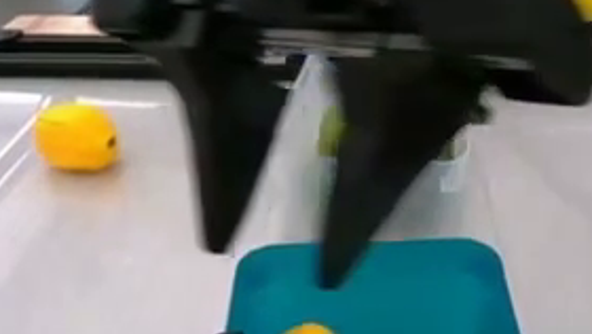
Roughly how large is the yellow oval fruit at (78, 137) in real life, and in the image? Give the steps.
Physical size ≈ 5.9 cm
Opposite edges: (34, 137), (115, 137)
Size in the image = 115 − 34 = 81 px
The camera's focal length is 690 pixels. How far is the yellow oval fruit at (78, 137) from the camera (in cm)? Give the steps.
Depth = focal length × physical size / size in the image = 690 × 5.9 / 81 = 50.3 cm
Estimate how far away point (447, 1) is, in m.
0.18
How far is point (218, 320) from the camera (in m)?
0.40
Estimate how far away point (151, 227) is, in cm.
47.4
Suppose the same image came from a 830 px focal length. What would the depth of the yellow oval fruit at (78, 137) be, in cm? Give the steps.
Depth = focal length × physical size / size in the image = 830 × 5.9 / 81 = 60.5 cm
